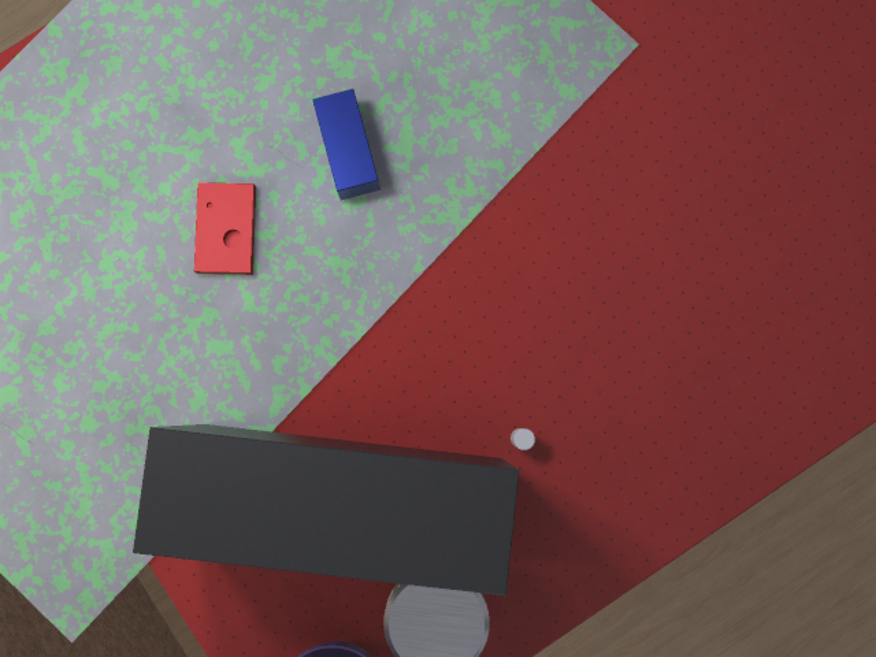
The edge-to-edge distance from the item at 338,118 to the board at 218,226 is 6.7 cm.
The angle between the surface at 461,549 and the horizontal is 0°.
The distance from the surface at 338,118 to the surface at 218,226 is 13.7 cm.
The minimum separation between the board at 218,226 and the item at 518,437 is 25.8 cm.
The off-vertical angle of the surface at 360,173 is 90°.
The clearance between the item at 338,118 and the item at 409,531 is 20.2 cm.
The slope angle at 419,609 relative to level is 0°.
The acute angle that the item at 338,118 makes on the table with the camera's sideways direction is 75°.
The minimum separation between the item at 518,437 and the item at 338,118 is 23.5 cm.
